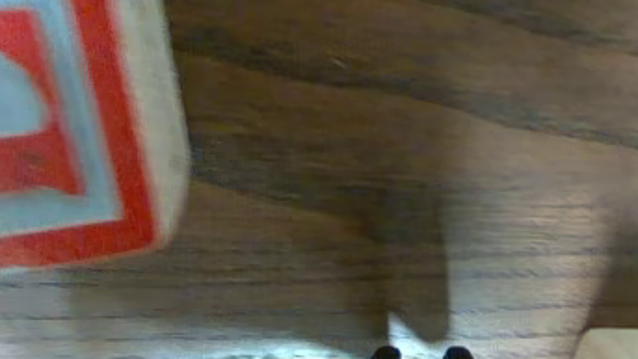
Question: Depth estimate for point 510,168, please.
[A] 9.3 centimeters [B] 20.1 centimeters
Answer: A

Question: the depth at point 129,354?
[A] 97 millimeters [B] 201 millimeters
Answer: A

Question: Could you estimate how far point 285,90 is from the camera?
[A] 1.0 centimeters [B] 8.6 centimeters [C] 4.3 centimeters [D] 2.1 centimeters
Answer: B

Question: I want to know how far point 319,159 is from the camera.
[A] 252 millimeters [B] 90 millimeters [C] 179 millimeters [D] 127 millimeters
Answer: B

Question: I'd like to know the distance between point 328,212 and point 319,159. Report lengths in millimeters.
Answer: 9 millimeters

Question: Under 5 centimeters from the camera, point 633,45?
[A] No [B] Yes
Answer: A

